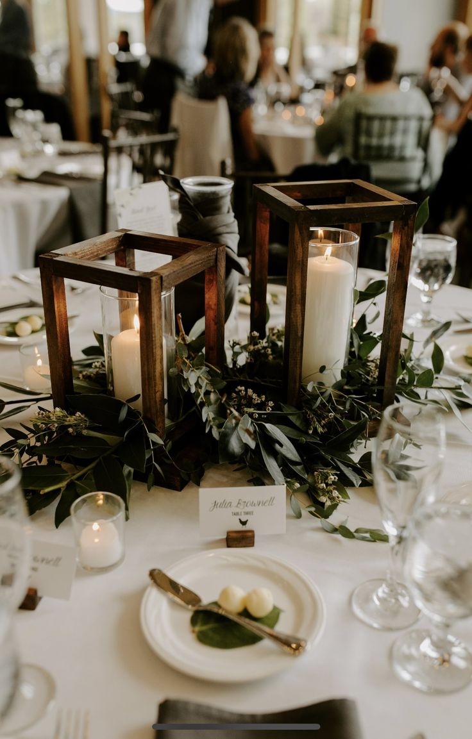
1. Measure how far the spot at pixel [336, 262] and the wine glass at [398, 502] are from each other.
34.2 cm.
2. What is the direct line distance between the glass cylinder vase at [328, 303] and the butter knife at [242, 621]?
39.8 cm.
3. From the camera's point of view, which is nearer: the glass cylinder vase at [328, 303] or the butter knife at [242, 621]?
The butter knife.
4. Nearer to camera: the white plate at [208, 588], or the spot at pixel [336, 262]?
The white plate at [208, 588].
